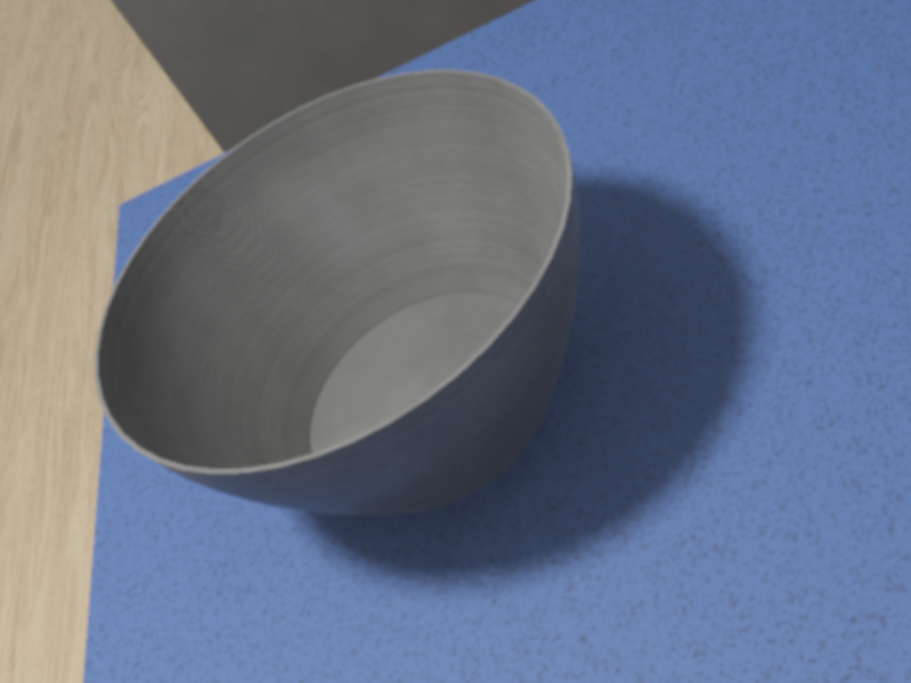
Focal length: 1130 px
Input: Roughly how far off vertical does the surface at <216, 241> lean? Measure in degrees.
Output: 17
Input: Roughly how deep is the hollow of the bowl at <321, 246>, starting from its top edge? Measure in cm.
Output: 9.0
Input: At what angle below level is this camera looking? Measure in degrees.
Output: 43
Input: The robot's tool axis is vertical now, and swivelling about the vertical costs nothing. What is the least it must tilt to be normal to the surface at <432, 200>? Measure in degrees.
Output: 64
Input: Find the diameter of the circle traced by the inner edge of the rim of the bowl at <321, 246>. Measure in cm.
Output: 18.4
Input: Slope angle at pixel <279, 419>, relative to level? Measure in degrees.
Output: 60
